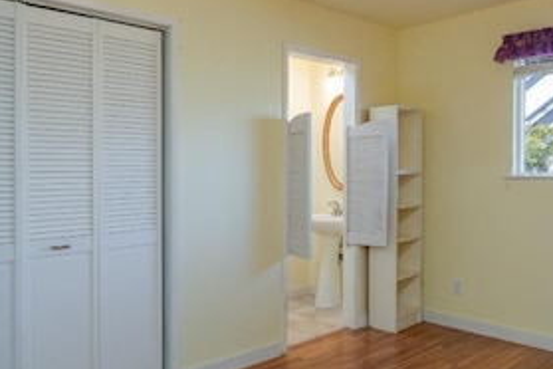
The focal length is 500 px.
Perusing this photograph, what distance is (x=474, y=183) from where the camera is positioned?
4035mm

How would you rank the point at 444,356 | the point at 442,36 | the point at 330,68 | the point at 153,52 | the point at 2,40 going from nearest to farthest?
1. the point at 2,40
2. the point at 153,52
3. the point at 444,356
4. the point at 442,36
5. the point at 330,68

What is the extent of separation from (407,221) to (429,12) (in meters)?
1.71

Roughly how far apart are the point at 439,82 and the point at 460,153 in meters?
0.64

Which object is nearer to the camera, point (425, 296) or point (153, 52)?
point (153, 52)

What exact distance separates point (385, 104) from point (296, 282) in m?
2.06

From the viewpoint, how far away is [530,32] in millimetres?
3625

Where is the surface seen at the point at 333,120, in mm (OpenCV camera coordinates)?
(597, -674, 5260)

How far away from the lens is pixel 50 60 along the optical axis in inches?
101

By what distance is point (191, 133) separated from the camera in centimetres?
306

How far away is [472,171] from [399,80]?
3.53 feet

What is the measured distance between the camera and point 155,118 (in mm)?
2977

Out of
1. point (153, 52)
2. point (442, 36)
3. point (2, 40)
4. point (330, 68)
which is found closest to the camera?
point (2, 40)

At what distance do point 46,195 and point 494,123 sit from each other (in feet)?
10.6

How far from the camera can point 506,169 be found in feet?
12.6

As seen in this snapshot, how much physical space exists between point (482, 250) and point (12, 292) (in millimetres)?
3330

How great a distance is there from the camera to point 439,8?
3.91 m

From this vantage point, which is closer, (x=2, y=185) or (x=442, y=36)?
(x=2, y=185)

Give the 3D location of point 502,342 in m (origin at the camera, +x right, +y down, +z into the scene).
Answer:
(1.72, 1.20, 3.82)

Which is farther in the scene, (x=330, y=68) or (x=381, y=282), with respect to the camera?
(x=330, y=68)

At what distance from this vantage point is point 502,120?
3.87 metres

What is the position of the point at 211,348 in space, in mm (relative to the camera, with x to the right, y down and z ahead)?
(-418, 1039, 3142)

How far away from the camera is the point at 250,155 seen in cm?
336
